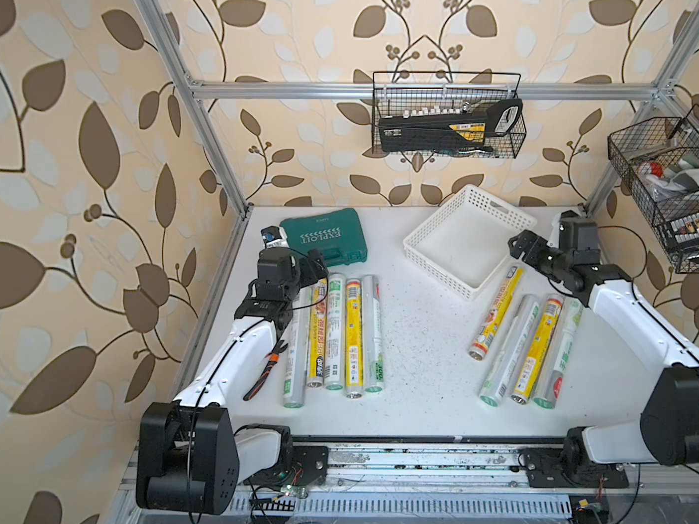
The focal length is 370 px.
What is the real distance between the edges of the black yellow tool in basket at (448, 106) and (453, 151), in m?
0.105
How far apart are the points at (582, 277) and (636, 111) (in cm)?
65.1
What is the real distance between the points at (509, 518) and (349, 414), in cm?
37.8
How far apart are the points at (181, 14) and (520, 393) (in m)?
1.140
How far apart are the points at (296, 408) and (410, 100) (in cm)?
79.1
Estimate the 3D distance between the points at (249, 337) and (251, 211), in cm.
77.8
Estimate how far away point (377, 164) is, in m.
1.135
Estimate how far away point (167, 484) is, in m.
0.414
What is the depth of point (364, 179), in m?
1.181
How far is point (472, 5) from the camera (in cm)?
79.9
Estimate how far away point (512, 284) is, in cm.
100.1
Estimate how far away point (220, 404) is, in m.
0.439
